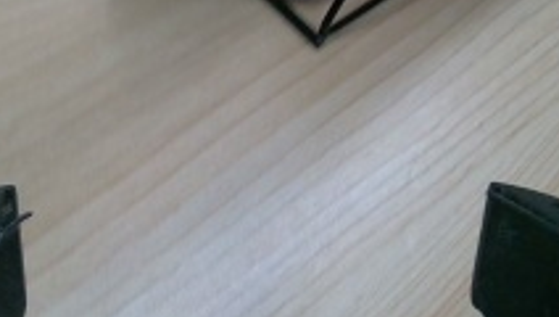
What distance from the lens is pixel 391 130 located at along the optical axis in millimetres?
214

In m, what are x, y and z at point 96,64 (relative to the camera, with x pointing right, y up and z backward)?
(-0.071, 0.036, -0.215)

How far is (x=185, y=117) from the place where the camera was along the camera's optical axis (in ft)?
0.683

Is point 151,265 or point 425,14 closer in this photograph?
point 151,265

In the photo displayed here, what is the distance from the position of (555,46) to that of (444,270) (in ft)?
0.344

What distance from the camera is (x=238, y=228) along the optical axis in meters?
0.191

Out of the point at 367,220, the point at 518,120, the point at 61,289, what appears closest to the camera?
the point at 61,289

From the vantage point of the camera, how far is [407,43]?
233 mm

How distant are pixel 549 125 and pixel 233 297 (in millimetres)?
130

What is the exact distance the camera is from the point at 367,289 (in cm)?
18.6

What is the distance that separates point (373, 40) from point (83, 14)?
0.379 feet

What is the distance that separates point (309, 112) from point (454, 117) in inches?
2.05

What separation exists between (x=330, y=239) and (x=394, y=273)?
2.2 cm

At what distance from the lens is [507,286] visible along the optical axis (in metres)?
0.098

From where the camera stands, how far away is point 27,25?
22.0cm

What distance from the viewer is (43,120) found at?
0.202 m

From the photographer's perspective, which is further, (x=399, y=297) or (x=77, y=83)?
(x=77, y=83)

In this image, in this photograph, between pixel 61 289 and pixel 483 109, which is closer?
pixel 61 289

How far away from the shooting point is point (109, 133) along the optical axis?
202 mm

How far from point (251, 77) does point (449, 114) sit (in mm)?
73

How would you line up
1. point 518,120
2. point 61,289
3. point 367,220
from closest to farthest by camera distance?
point 61,289, point 367,220, point 518,120

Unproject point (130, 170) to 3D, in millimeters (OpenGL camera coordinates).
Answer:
(-53, -4, -196)

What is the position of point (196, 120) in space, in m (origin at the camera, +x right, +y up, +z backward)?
(-0.031, 0.014, -0.208)
